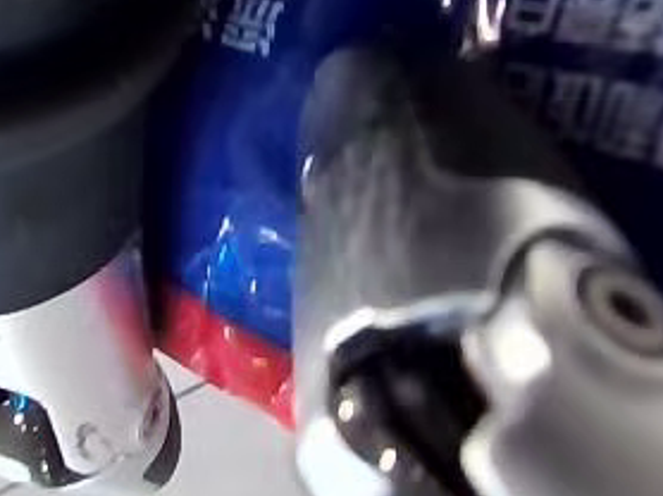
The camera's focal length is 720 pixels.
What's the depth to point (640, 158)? 72 mm.
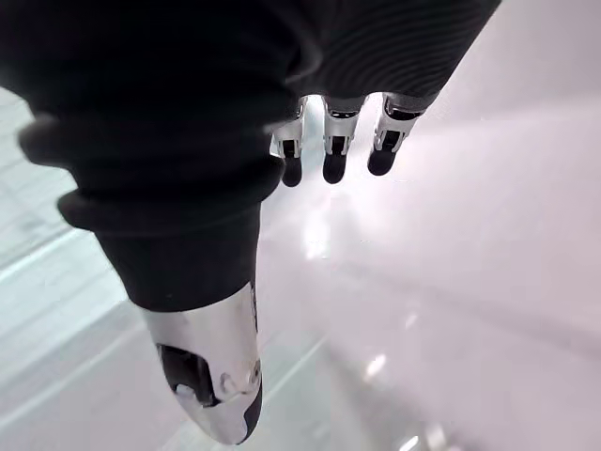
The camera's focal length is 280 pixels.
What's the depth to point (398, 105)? 130 mm.
